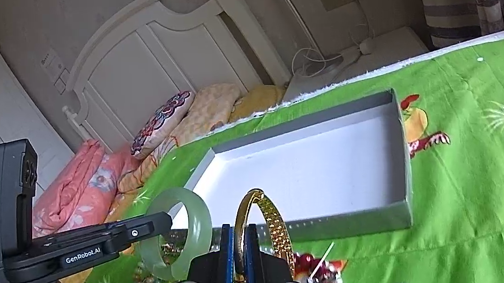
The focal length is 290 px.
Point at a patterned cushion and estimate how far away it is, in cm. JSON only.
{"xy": [169, 114], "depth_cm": 109.7}
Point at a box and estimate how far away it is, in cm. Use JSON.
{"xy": [335, 170], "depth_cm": 28.3}
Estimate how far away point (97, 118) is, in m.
1.71
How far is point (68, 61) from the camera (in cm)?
152.3
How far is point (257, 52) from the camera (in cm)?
107.5
